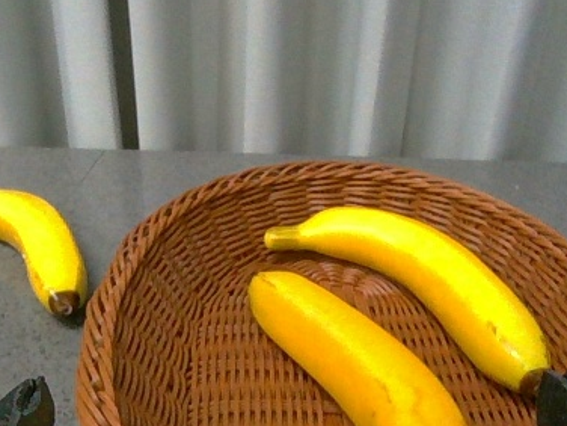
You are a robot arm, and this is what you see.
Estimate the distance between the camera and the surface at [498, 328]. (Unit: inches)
The distance between the lens and the surface at [498, 328] is 12.1 in.
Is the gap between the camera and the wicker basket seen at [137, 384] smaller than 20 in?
yes
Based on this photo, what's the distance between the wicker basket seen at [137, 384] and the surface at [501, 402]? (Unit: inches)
The surface at [501, 402] lies at a distance from the wicker basket seen at [137, 384] of about 7.0 in.
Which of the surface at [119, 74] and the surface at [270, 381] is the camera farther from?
Of the surface at [119, 74] and the surface at [270, 381], the one sitting further away is the surface at [119, 74].
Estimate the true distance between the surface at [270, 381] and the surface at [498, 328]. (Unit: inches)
The vector from the surface at [270, 381] to the surface at [498, 328] has a length of 4.6 in.
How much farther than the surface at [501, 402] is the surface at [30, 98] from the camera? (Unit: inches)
From the viewpoint, the surface at [30, 98] is farther than the surface at [501, 402] by approximately 13.7 in.
